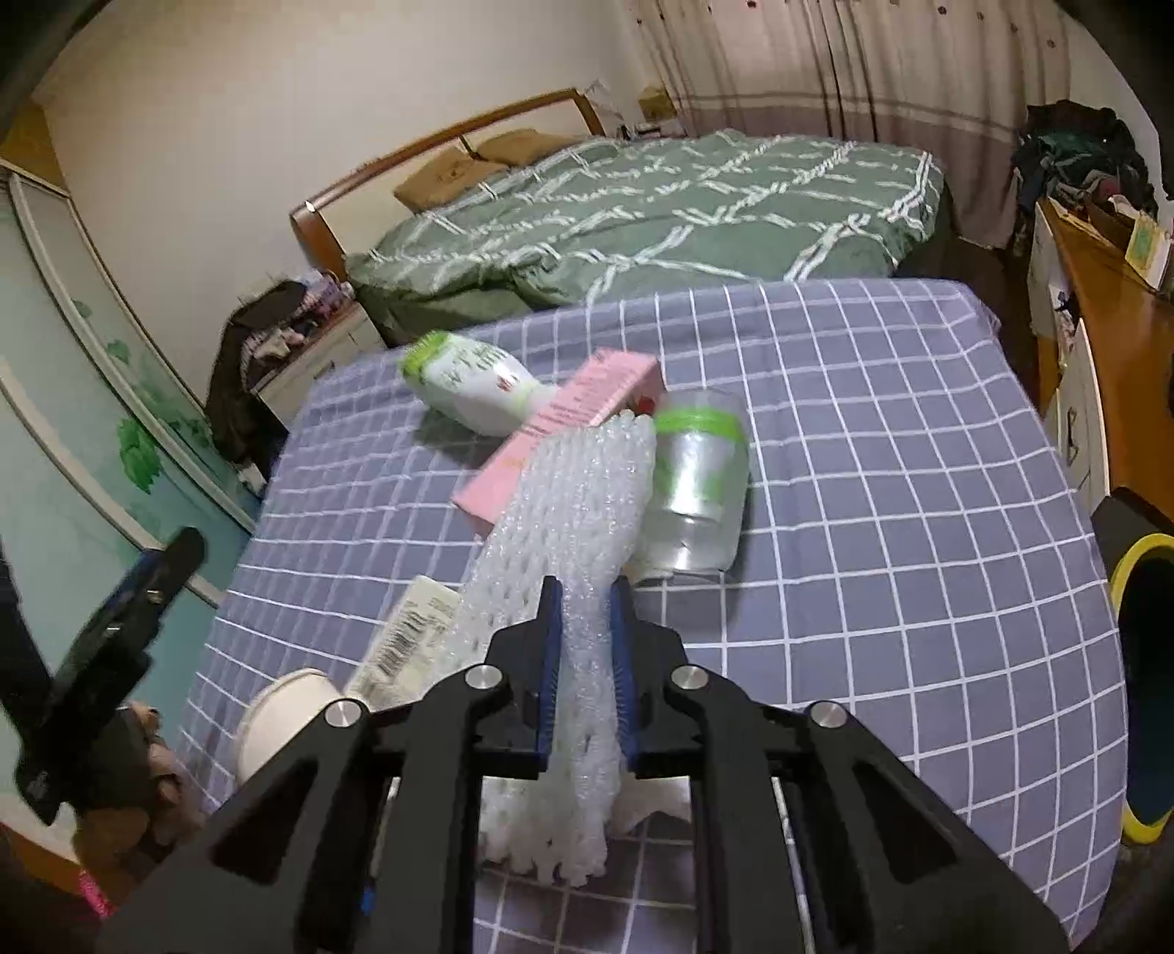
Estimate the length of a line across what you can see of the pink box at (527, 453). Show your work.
Real span ≈ 12.1 cm
Edge pixels: (458, 506), (654, 358)
Span in the image = √((654 − 458)² + (506 − 358)²) = 246 px
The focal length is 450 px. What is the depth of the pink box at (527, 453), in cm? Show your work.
Distance = focal length × real span ÷ span in the image = 450 × 12.1 ÷ 246 = 22.1 cm
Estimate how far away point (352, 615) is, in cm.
23.6
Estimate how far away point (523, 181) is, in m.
1.68
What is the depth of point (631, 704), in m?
0.07
